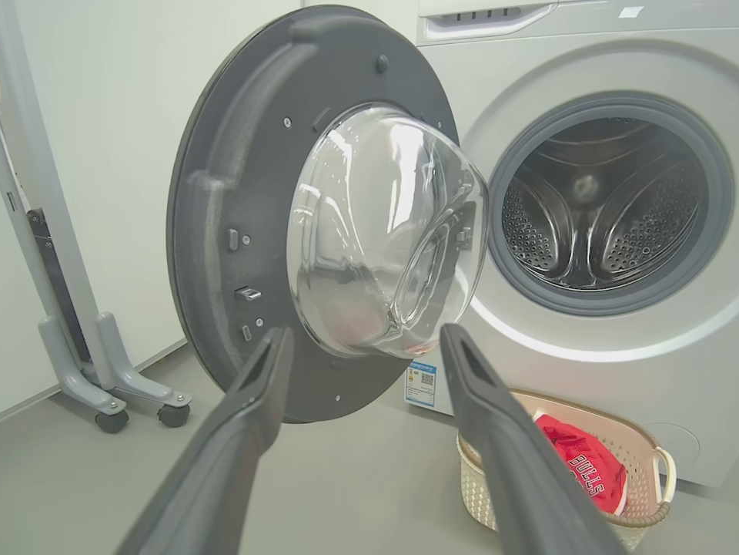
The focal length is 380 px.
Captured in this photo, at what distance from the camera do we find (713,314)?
0.522 meters

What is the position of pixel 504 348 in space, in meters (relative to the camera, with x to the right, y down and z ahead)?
(0.240, 0.128, 0.667)

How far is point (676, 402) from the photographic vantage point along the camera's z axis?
21.83 inches

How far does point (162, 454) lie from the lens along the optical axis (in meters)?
0.544

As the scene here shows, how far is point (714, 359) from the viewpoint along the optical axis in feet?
1.703

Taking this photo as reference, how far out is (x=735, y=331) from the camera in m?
0.503

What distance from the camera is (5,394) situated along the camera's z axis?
1.904 feet

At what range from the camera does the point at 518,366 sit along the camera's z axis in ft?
2.162

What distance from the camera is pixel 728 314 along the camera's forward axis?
1.671 ft

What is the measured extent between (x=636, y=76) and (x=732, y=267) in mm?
287

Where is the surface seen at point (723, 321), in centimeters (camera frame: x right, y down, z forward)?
(49.1, 6.0, 51.0)

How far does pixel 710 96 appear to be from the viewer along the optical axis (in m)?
0.458

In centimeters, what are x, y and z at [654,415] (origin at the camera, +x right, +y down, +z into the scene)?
(44.5, 21.6, 57.2)
